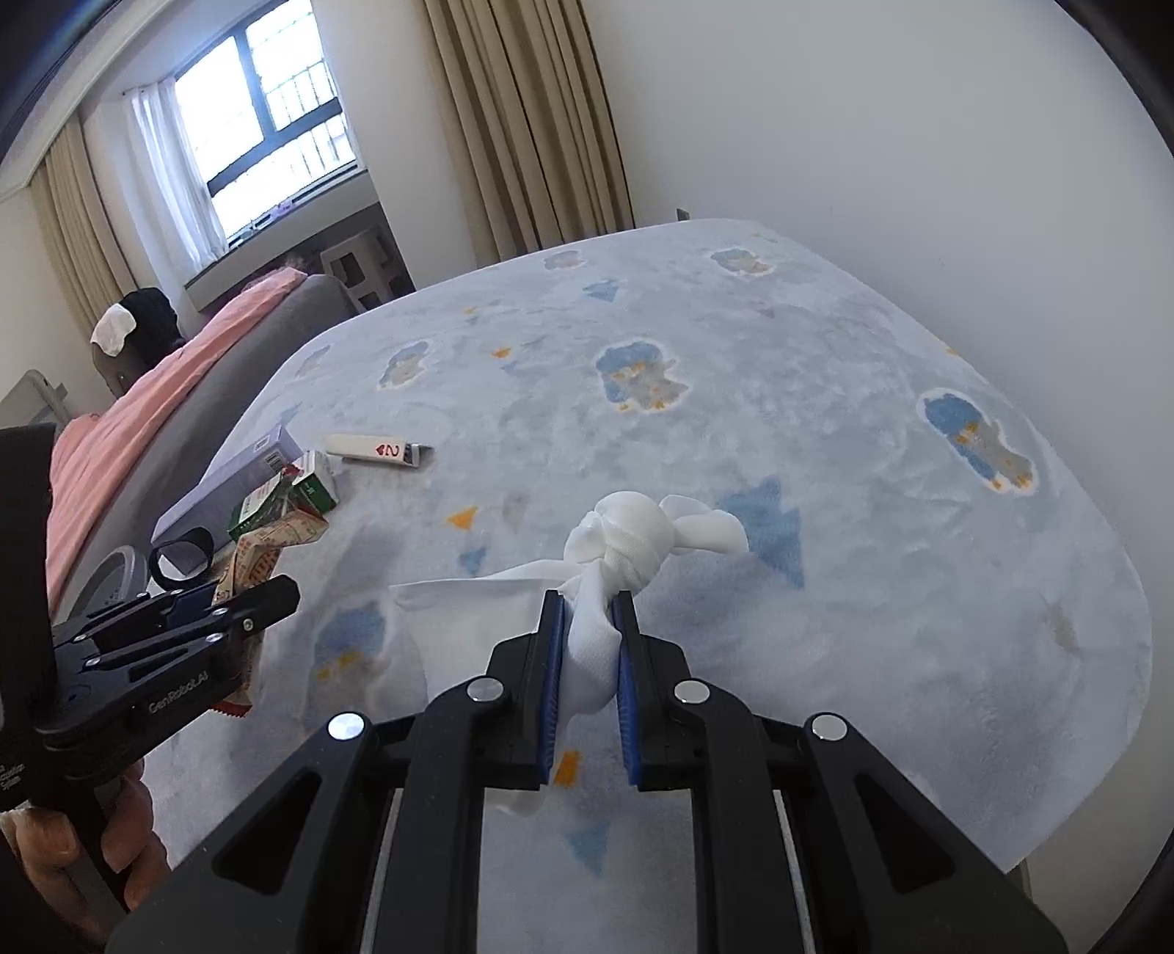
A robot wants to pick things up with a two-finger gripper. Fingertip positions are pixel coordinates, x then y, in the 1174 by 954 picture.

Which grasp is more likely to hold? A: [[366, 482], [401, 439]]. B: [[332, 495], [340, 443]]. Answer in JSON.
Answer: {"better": "A", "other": "blocked"}

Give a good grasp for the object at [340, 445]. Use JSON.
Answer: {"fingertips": [[370, 487], [376, 433]]}

